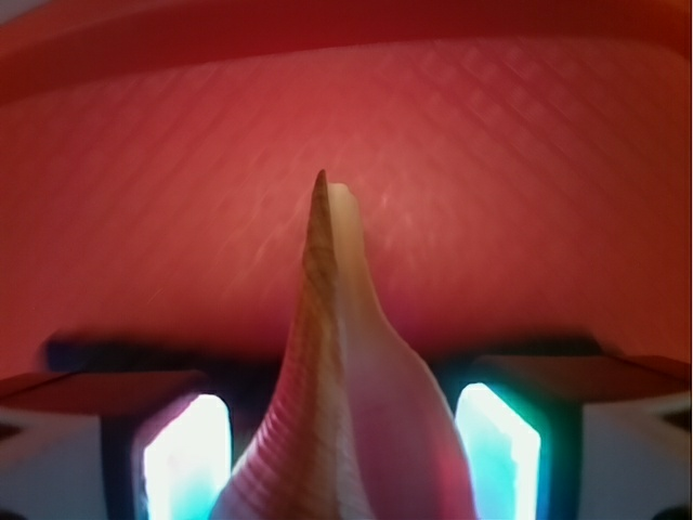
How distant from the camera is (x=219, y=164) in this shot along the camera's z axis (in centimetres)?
11.0

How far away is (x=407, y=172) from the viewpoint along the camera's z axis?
0.355 feet

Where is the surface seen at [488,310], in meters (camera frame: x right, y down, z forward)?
(0.049, 0.014, 0.108)

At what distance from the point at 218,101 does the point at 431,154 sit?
0.068 meters

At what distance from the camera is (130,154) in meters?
0.111

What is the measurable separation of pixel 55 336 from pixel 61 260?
1.01 inches

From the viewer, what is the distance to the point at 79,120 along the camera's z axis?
11.0 centimetres

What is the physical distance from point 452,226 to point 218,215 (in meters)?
0.072

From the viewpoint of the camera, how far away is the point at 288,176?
0.359 feet

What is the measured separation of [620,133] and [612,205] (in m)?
0.023

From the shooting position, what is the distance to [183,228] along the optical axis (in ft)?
0.365

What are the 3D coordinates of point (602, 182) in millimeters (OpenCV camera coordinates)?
(86, -26, 106)

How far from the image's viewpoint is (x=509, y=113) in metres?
0.106

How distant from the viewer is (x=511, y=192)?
0.107 meters

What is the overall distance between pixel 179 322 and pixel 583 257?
0.129m

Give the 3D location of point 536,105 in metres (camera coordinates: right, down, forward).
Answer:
(0.064, -0.049, 0.106)

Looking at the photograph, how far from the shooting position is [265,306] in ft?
0.364

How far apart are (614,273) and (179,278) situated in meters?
0.138
